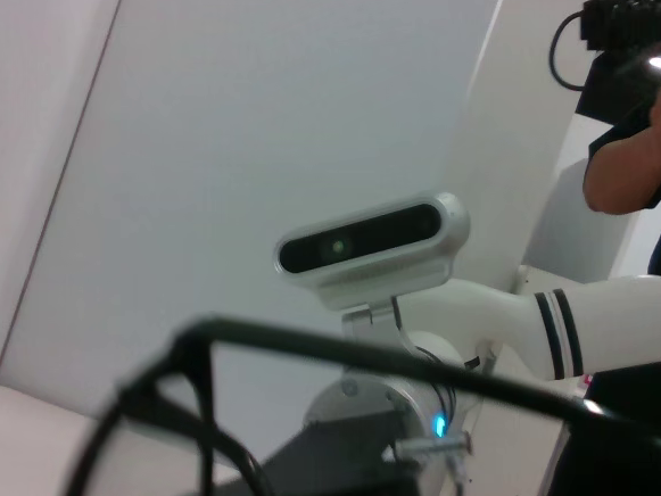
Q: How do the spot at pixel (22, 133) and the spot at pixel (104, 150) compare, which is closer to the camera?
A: spot at pixel (22, 133)
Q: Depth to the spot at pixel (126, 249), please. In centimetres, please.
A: 77
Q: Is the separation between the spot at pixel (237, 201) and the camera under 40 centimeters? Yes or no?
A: No.
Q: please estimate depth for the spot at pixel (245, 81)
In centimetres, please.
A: 76
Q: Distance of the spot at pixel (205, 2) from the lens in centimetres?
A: 77
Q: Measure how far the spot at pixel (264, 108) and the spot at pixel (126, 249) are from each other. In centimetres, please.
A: 22
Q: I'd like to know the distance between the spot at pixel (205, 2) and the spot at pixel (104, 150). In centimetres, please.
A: 20
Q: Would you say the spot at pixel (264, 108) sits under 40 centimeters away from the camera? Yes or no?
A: No.
